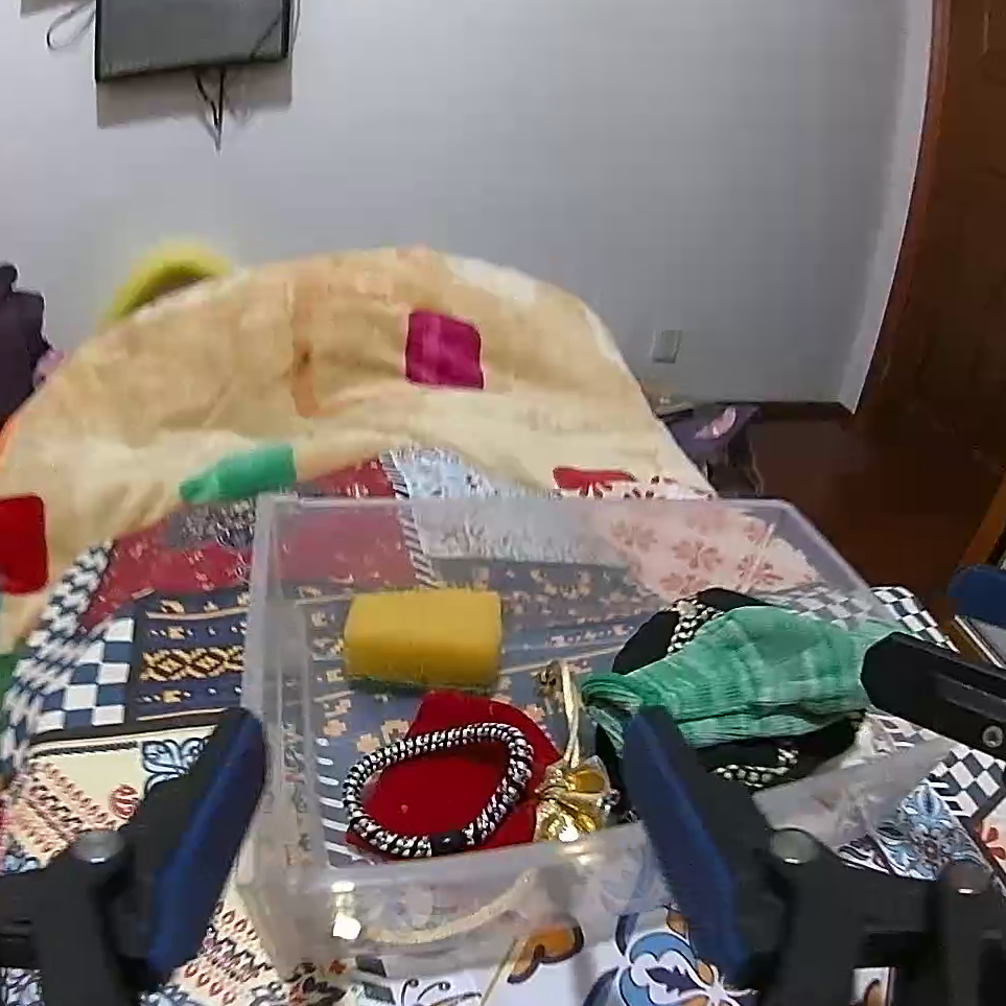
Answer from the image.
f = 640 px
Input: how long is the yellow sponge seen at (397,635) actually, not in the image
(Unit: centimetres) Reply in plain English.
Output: The length of the yellow sponge seen at (397,635) is about 6.4 cm.
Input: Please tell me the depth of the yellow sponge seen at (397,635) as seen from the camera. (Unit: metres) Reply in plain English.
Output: Measured from the camera, the yellow sponge seen at (397,635) is 0.255 m away.
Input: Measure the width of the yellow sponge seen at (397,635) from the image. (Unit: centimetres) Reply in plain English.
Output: The width of the yellow sponge seen at (397,635) is 4.1 cm.
